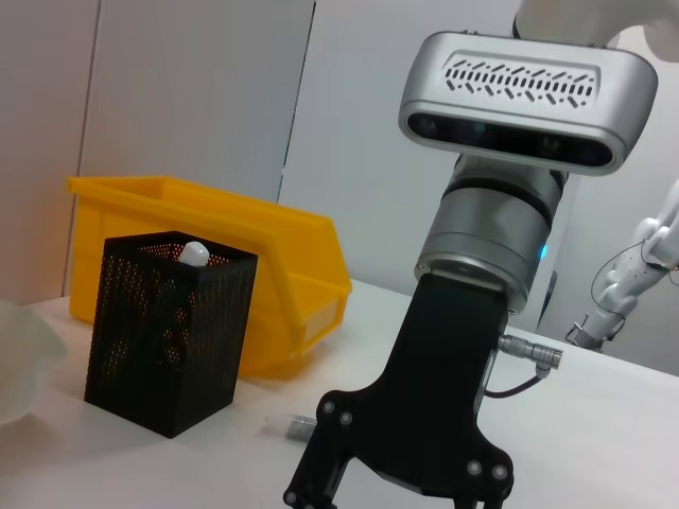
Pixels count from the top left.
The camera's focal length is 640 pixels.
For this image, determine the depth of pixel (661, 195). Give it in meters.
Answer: 2.475 meters
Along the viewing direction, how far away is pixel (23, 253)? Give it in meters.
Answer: 0.551 meters
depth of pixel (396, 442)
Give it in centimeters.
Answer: 25.3 centimeters
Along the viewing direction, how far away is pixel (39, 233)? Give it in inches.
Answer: 22.1 inches
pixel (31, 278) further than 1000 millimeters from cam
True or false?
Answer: false
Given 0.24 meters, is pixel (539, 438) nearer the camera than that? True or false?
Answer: false
